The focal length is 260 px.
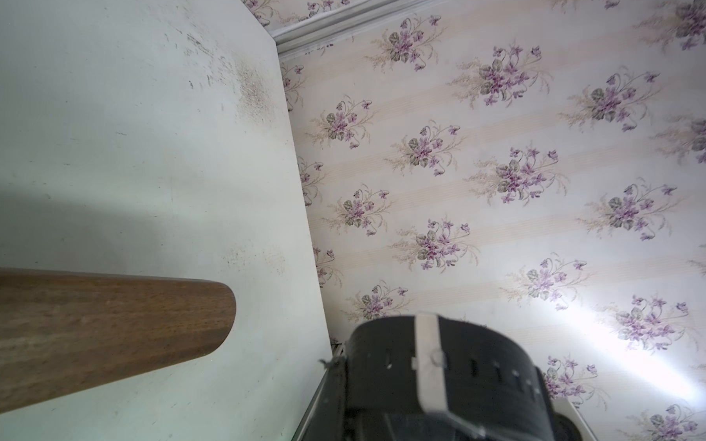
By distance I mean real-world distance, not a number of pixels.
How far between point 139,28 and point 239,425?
420mm

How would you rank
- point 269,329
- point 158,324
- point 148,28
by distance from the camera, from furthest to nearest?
point 269,329 → point 148,28 → point 158,324

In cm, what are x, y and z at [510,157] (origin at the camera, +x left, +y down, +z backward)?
(-36.0, -13.5, -60.5)

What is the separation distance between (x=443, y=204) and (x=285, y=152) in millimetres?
383

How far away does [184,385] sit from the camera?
25.1 cm

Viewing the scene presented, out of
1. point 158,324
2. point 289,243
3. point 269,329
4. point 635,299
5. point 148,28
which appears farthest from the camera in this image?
point 635,299

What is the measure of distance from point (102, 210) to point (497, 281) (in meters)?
0.698

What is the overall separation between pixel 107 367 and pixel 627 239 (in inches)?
33.07

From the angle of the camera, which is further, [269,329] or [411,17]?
[411,17]

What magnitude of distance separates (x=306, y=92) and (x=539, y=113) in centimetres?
54.8

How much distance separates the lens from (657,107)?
550mm

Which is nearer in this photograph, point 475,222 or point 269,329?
point 269,329

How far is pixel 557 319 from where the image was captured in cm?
60.7

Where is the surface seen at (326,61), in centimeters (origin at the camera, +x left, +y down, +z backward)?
(6.7, -37.8, -66.6)

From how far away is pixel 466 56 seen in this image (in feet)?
1.994

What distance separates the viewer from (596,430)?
0.606 m

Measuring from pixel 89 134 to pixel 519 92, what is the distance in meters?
0.728

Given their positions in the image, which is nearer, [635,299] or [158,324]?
[158,324]

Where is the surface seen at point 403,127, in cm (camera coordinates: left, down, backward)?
(-12.2, -21.2, -64.3)

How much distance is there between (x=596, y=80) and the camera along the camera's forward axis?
56.6 centimetres

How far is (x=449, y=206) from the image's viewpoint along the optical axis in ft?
2.085

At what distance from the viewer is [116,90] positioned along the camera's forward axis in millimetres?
233

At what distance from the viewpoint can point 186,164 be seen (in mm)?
297
